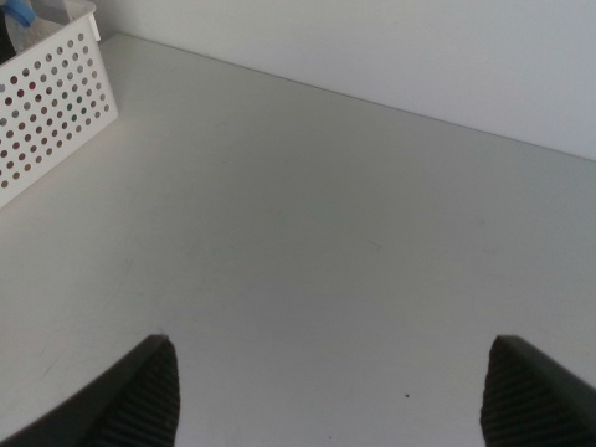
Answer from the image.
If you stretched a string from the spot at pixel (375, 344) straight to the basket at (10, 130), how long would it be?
431 mm
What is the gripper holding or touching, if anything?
The gripper isn't holding anything; its jaws are open and empty.
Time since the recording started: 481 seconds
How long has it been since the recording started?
It has been 481 seconds since the recording started.
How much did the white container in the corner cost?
I can't tell its price from the photo.
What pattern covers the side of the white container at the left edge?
Rows of small round holes
